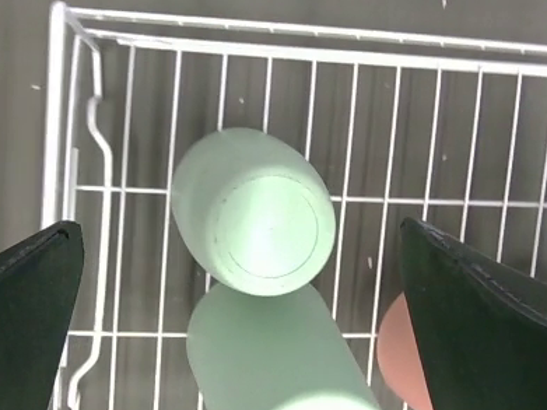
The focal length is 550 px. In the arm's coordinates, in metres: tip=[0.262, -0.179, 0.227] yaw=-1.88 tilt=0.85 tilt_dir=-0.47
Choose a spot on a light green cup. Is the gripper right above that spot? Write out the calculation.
Light green cup: pixel (251, 205)
Spot straight below the gripper: (212, 207)
Offset right in the image ≈ 0.014 m
Offset up in the image ≈ 0.001 m
Image right, in the arm's axes = (cos(yaw), sin(yaw)) = (cos(-1.88), sin(-1.88)) = (-0.304, -0.953)
Image up, in the arm's axes = (-sin(yaw), cos(yaw)) = (0.953, -0.304)
Move = offset right × image right + offset up × image up = 0.014 × (-0.304, -0.953) + 0.001 × (0.953, -0.304) = (-0.003, -0.014) m
New position = tip + move = (0.262, -0.179) + (-0.003, -0.014) = (0.259, -0.193) m
Length of the move = √((-0.003)² + (-0.014)²) = 0.014 m
Lined up (within 0.02 m)? 0.014 < 0.02, so yes
